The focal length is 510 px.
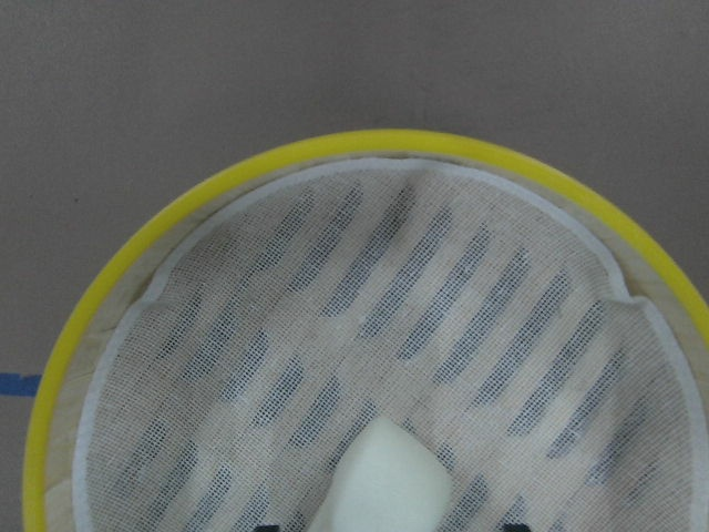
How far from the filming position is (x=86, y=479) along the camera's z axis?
177mm

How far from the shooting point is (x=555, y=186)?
0.151m

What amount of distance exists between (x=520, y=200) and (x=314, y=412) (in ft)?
0.345

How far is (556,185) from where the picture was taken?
0.151 metres

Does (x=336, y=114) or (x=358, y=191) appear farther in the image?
(x=336, y=114)

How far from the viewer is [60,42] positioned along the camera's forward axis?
0.222 m

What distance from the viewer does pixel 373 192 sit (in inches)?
7.01

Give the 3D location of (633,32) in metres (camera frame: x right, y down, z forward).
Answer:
(0.111, -0.094, 0.204)

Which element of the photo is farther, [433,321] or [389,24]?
[389,24]

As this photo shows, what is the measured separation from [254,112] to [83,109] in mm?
75

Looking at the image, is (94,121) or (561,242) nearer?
(561,242)

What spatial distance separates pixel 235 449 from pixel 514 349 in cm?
10.9

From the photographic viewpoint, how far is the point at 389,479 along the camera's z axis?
7.01 inches

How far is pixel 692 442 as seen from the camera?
0.165 meters

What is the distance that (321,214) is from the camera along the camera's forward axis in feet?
0.596

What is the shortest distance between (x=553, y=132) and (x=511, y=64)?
0.032 m

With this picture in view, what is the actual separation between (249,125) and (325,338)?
0.096m

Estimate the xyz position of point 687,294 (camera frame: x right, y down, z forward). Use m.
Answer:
(0.096, 0.008, 0.149)

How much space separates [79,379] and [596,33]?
0.230 m

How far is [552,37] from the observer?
20.6 cm

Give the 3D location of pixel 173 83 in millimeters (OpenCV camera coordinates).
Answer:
(-77, -78, 218)
